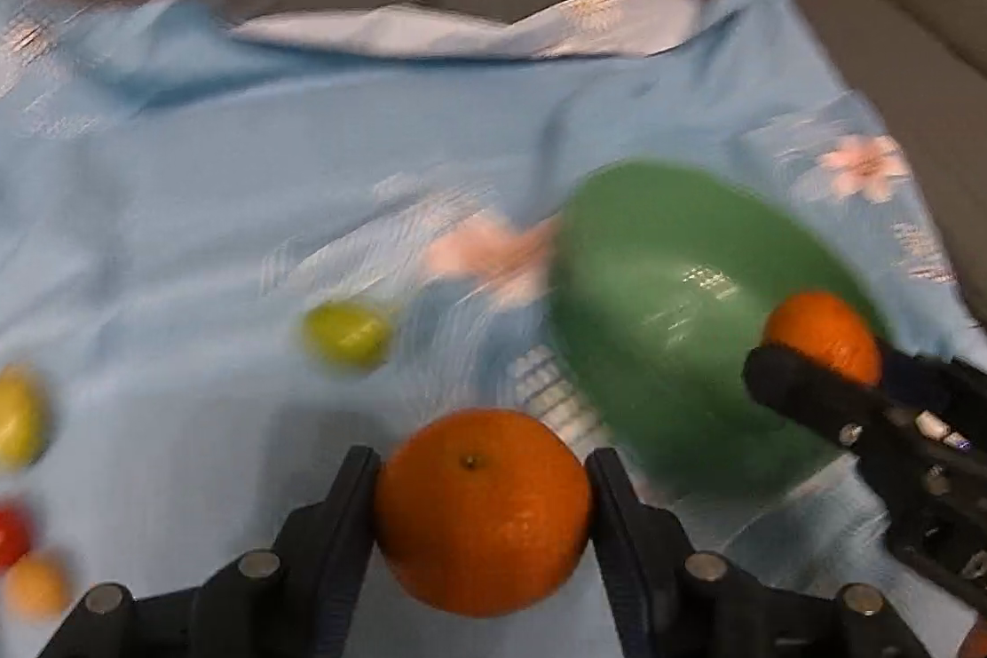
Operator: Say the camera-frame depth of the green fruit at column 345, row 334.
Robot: 24.5 centimetres
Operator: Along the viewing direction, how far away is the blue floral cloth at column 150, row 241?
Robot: 27.2 centimetres
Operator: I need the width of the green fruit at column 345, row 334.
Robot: 3.1 centimetres
